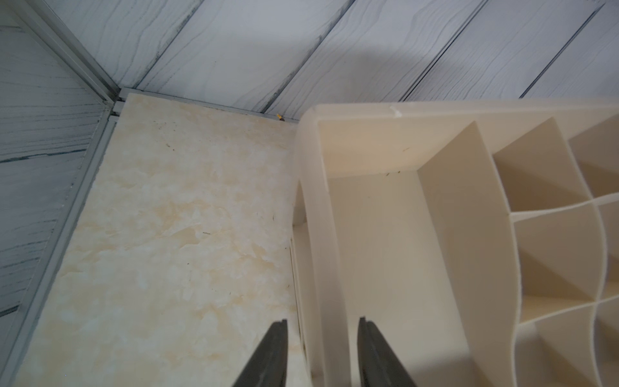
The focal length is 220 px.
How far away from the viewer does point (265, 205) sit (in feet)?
1.197

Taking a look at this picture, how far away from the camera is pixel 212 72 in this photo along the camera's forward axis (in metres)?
0.354

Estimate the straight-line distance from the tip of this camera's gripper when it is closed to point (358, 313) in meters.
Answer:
0.074

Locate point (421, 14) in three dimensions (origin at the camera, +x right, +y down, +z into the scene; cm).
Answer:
(12.5, -21.4, 26.1)

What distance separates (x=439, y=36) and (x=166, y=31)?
36.8 cm

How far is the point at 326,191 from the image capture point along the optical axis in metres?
0.100

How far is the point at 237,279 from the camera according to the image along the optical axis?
0.329 meters

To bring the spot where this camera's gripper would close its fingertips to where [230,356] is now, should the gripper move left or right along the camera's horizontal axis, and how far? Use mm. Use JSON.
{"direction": "left", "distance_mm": 121}

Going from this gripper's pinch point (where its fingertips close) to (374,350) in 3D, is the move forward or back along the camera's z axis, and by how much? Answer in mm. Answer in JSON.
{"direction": "back", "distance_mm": 22}

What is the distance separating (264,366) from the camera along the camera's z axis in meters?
0.066

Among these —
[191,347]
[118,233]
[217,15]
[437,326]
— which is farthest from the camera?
[118,233]

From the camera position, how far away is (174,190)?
35.0 cm

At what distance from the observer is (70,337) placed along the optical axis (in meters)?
0.281

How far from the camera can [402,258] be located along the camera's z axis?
16.7 cm

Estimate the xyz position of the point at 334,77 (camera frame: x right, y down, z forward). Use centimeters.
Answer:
(2.9, -18.9, 34.2)

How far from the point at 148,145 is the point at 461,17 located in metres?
0.481

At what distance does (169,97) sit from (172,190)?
0.180m

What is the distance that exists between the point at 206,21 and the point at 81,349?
0.432 metres

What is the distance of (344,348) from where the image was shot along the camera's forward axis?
0.292ft

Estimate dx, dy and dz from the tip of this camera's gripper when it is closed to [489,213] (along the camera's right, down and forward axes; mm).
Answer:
(98, -46, 28)

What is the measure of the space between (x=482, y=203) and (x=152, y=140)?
45.6cm

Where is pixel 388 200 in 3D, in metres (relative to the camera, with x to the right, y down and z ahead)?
(0.057, -0.003, 0.174)

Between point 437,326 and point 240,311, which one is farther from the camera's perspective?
point 240,311

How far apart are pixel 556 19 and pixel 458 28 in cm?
10.4

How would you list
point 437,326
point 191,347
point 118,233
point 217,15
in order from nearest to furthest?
point 437,326 → point 217,15 → point 191,347 → point 118,233

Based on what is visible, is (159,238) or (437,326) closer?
(437,326)
